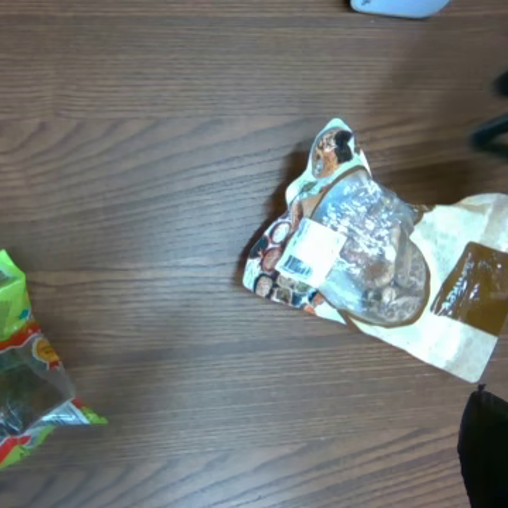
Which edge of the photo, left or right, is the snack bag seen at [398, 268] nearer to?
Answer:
right
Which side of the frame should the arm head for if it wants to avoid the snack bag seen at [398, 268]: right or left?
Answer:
left
